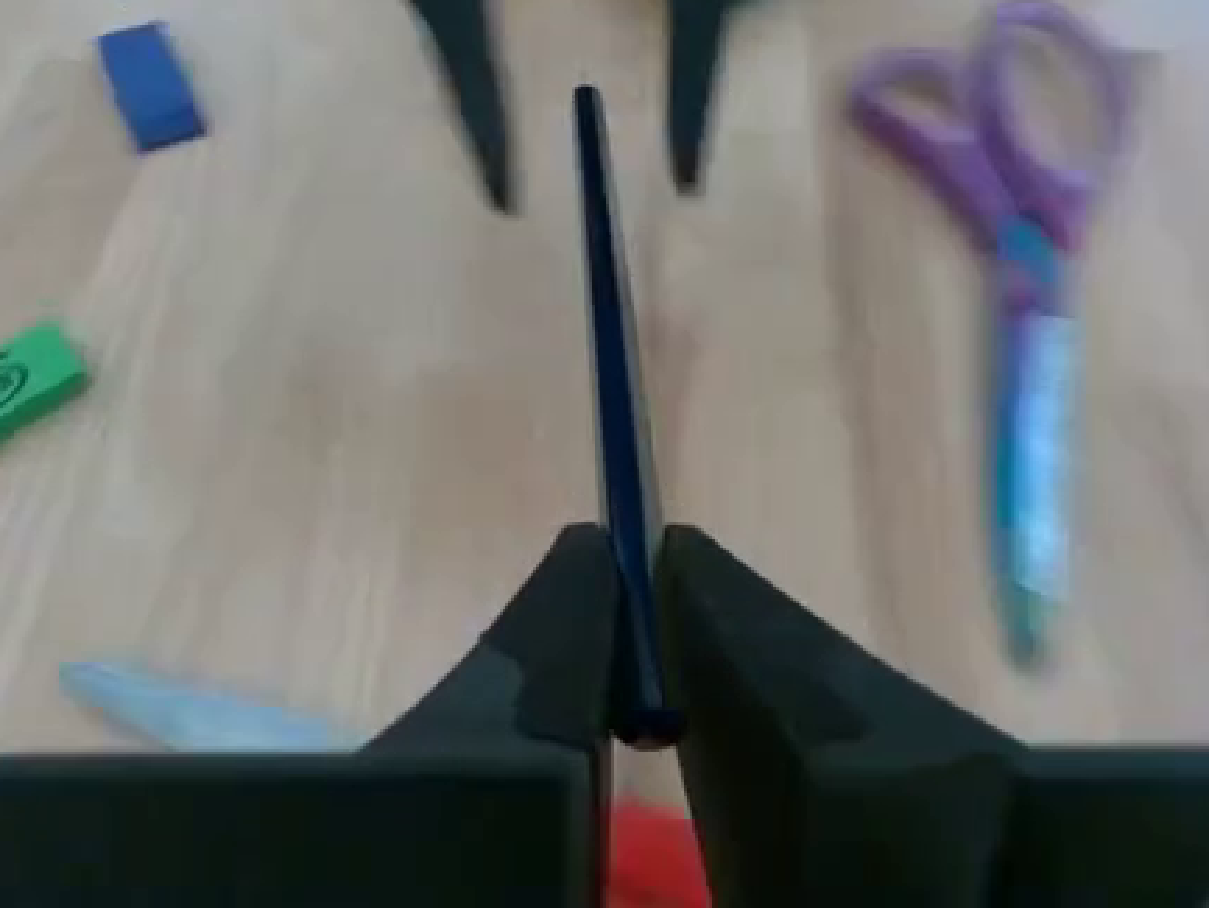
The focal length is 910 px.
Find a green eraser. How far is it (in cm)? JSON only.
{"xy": [20, 381], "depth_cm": 20.1}
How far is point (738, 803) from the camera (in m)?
0.073
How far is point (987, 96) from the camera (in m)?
0.252
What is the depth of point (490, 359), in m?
0.213
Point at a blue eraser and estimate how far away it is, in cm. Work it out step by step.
Pixel: (149, 85)
Endpoints: (114, 99), (183, 74)
Apparent span = sqrt((183 - 114)^2 + (99 - 74)^2) = 73 px
True span: about 2.0 cm
Depth = focal length * true span / apparent span = 910 * 2.0 / 73 = 24.9 cm
